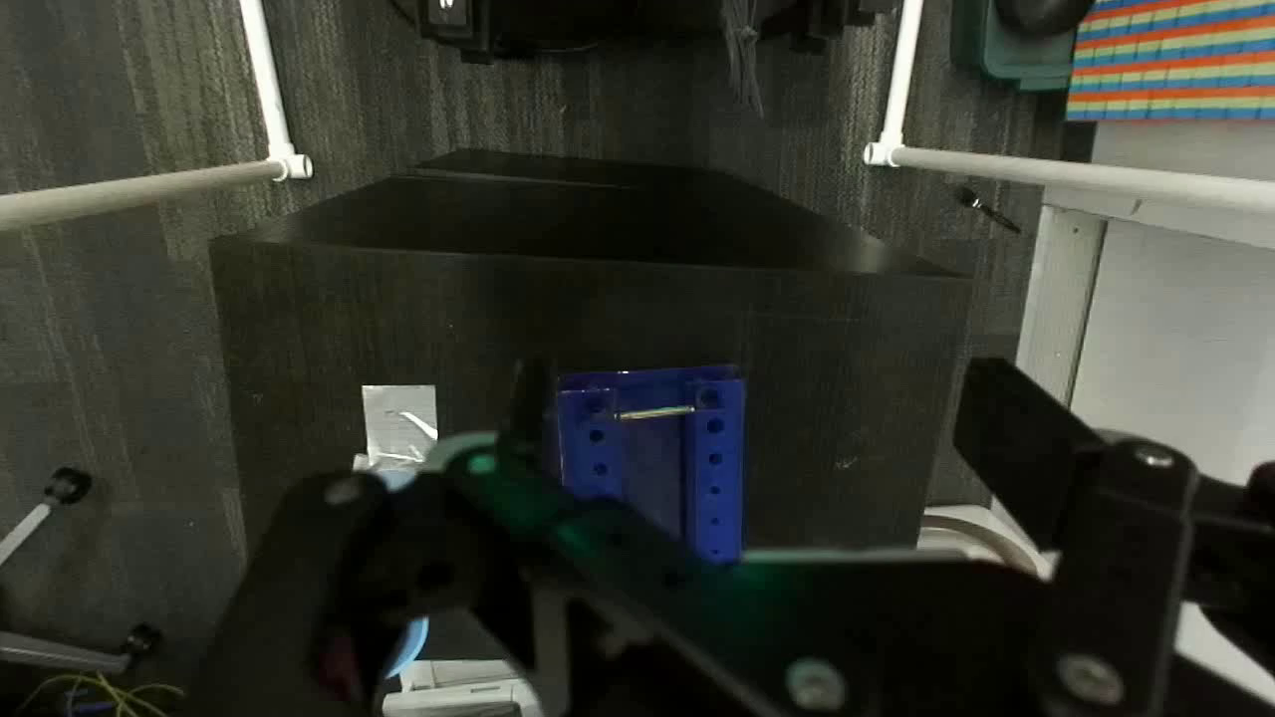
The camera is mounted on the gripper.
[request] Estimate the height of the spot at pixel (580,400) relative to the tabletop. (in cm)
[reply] Its height is 2.8 centimeters.
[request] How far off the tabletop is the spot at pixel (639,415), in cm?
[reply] It's 3.0 centimeters up.
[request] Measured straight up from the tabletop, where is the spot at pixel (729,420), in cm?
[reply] Its height is 3.0 centimeters.
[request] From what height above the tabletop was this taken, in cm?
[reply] The camera is at 46.5 centimeters.
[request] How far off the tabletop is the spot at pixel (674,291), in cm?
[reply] It's 0.0 centimeters up.
